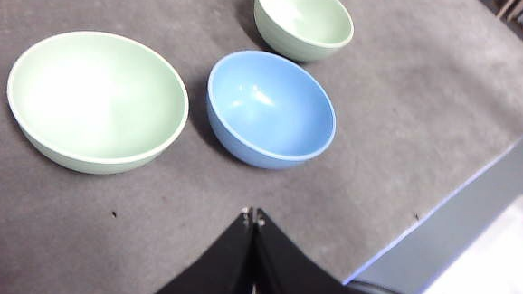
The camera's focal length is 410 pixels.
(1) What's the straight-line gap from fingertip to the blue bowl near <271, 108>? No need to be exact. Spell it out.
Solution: Thirty-four centimetres
